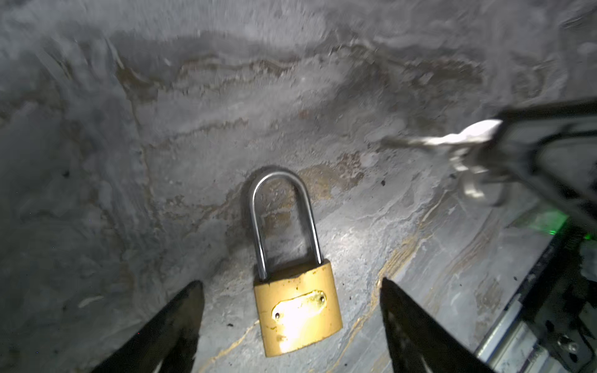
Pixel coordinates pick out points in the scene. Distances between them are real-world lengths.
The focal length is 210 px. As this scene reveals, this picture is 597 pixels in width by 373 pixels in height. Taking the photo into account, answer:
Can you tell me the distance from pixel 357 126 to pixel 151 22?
0.570ft

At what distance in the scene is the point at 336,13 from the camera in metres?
0.180

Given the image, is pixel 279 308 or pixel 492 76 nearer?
pixel 279 308

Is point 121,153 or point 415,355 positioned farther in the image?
point 121,153

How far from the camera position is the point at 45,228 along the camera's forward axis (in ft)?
0.439

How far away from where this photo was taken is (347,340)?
0.162 m

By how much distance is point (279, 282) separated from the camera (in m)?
0.140

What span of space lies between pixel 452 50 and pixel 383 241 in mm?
182

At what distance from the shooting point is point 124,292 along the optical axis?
0.455 ft

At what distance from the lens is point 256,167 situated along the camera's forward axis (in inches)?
6.27

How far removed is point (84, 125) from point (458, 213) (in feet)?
0.983

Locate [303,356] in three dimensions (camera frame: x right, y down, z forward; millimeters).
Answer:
(8, 128, 156)

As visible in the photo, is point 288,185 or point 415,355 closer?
point 415,355

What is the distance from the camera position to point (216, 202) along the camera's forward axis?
0.501 feet

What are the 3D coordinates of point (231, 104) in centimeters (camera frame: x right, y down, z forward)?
(-4.7, -5.0, 16.0)

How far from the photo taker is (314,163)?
167 millimetres

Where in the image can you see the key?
[452,140]

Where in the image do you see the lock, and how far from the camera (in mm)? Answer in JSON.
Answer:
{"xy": [296, 310], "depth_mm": 140}

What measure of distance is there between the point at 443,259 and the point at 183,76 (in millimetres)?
253
